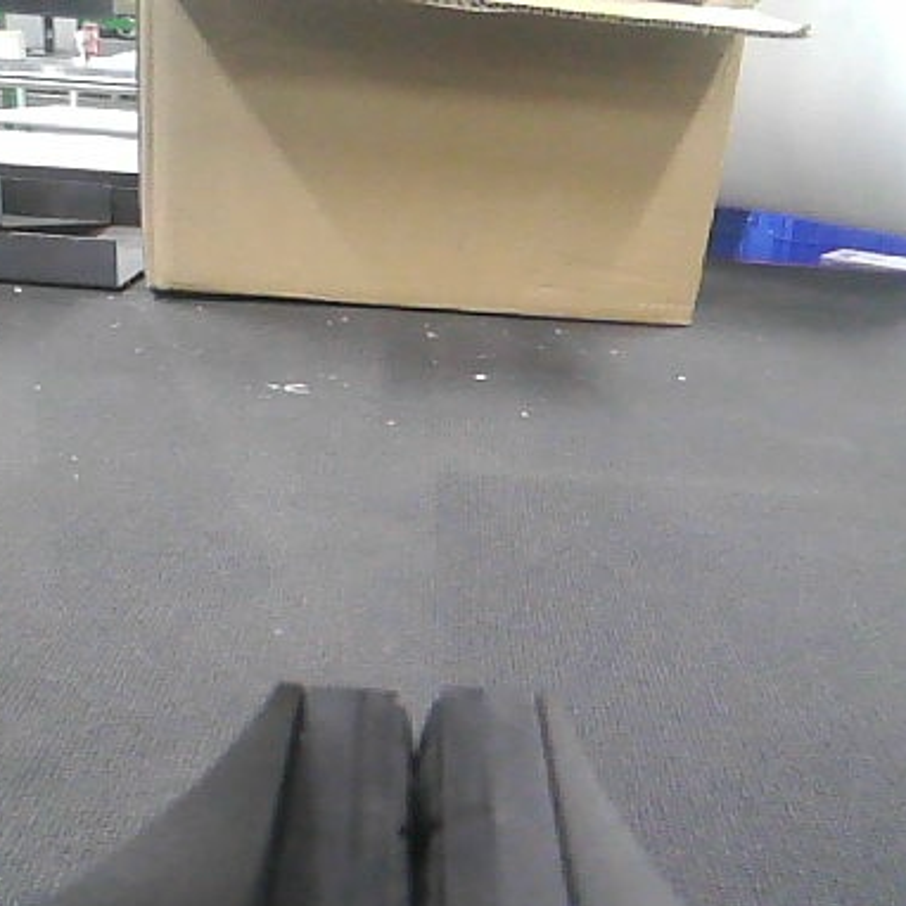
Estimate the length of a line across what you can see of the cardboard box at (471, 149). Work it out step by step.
Actual size ~ 43.3 cm
Edges: (146, 129), (719, 165)
Apparent size = sqrt((719 - 146)**2 + (165 - 129)**2) = 574 px
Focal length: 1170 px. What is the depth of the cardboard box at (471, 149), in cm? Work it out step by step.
Depth = focal length * actual size / apparent size = 1170 * 43.3 / 574 = 88.3 cm
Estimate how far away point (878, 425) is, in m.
0.729
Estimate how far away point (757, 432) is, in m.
0.702
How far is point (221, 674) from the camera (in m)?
0.402
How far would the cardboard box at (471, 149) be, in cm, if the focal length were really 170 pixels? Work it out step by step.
Depth = focal length * actual size / apparent size = 170 * 43.3 / 574 = 12.8 cm
